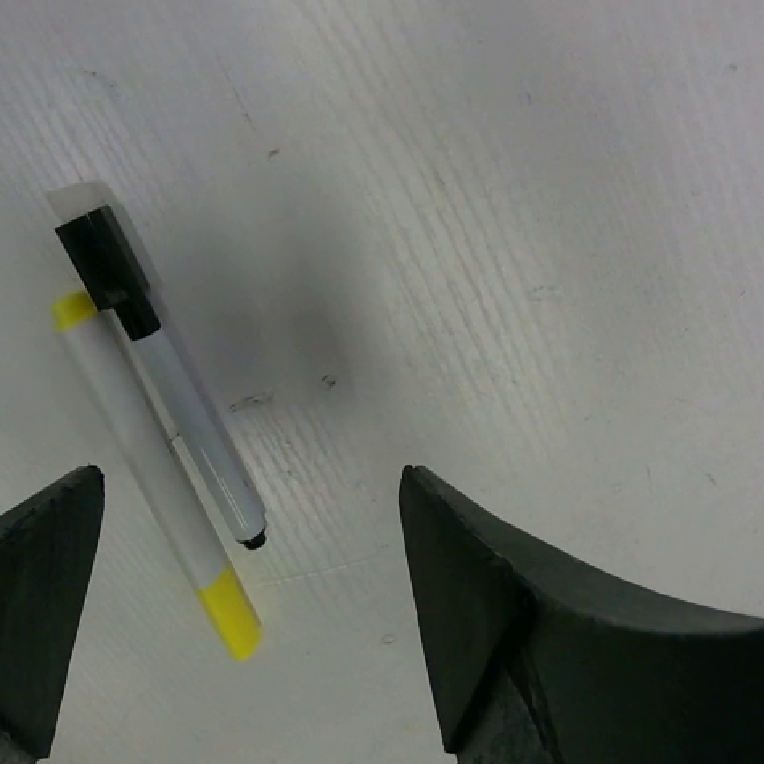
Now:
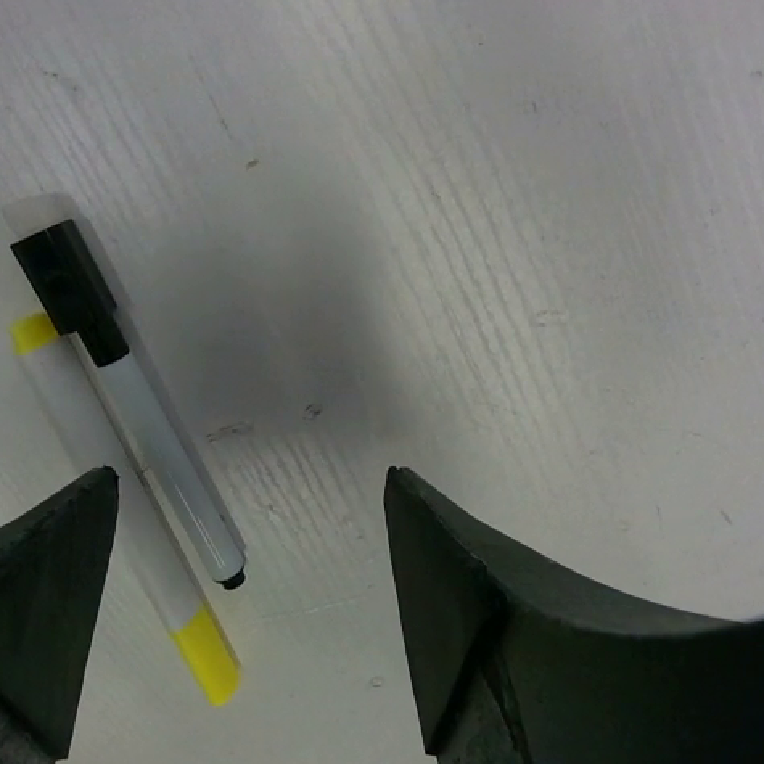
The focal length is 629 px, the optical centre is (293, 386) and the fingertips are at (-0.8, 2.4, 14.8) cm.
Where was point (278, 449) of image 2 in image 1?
[296, 418]
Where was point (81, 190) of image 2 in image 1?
[116, 179]
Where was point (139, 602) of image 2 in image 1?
[166, 562]
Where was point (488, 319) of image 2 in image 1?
[488, 294]
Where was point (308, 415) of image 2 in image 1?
[323, 386]
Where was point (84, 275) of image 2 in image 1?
[121, 256]
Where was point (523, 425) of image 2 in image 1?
[522, 393]
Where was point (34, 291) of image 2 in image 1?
[76, 271]
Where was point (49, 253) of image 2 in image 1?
[89, 235]
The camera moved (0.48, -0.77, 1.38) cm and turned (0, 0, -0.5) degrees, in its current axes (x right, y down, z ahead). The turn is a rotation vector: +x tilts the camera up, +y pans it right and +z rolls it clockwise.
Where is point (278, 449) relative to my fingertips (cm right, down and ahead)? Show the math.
Match in image 1: (296, 418)
Lens distortion: small
Without the rotation = (296, 418) rotated by (0, 0, 0.5) degrees = (296, 418)
Parallax in y = 418 − 449 = -31 px
Pixels from centre = 418 − 386 = 32 px
Depth = (focal length × move down − pixels from centre × move ahead) ÷ parallax = (629 × (-0.77) − 32 × 1.38) ÷ (-31) = (-484.33 − 44.16) ÷ (-31) = -528.49 ÷ (-31) = 17.0 cm
Right of the camera = (x − centre x) × depth ÷ focal length = (278 − 293) × 17.0 ÷ 629 = -0.4 cm
Down from the camera = (y − centre y) × depth ÷ focal length = (449 − 386) × 17.0 ÷ 629 = 1.7 cm
From the fingertips = (right, down, depth) − fingertips = (-0.4, 1.7, 17.0) − (-0.8, 2.4, 14.8) = (0.4, -0.7, 2.2) cm
Is that point where the fingertips would close? no
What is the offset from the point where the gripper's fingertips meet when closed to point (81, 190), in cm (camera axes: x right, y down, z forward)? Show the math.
Match in image 1: (116, 179)
Lens distortion: small
Without the rotation = (116, 179) rotated by (0, 0, 0.5) degrees = (118, 177)
Parallax in x = 118 − 81 = 37 px
Pixels from centre = 118 − 293 = -175 px
Depth = (focal length × move right − pixels from centre × move ahead) ÷ parallax = (629 × 0.48 − (-175) × 1.38) ÷ 37 = (301.92 − (-241.5)) ÷ 37 = 543.42 ÷ 37 = 14.7 cm
Right of the camera = (x − centre x) × depth ÷ focal length = (81 − 293) × 14.7 ÷ 629 = -5.0 cm
Down from the camera = (y − centre y) × depth ÷ focal length = (190 − 386) × 14.7 ÷ 629 = -4.6 cm
From the fingertips = (right, down, depth) − fingertips = (-5.0, -4.6, 14.7) − (-0.8, 2.4, 14.8) = (-4.2, -7.0, -0.1) cm
Is that point where the fingertips would close? no
